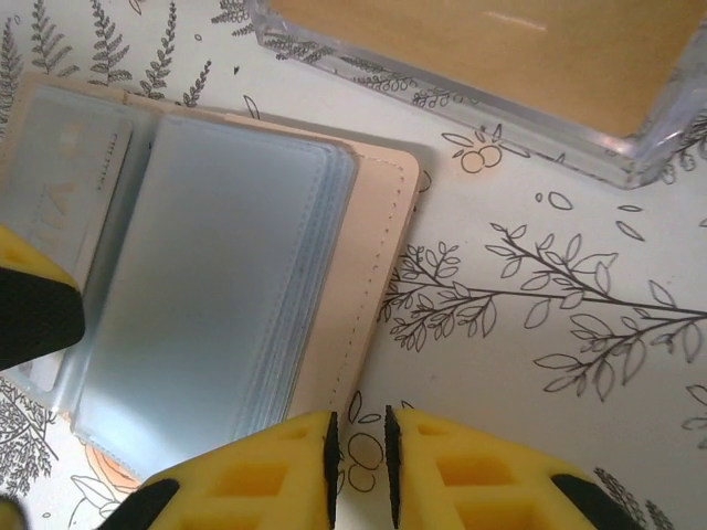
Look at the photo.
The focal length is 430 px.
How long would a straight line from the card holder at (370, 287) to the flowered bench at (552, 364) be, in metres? Roughly 0.040 metres in a straight line.
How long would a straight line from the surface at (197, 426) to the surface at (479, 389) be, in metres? Roughly 0.070 metres in a straight line.
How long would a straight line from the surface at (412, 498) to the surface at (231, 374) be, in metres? Roughly 0.058 metres in a straight line.
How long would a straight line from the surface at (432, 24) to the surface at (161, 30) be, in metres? Roughly 0.099 metres in a straight line.
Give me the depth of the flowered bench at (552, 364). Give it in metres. The flowered bench at (552, 364) sits about 0.087 metres away.
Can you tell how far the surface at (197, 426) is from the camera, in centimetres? Around 10.8 centimetres.
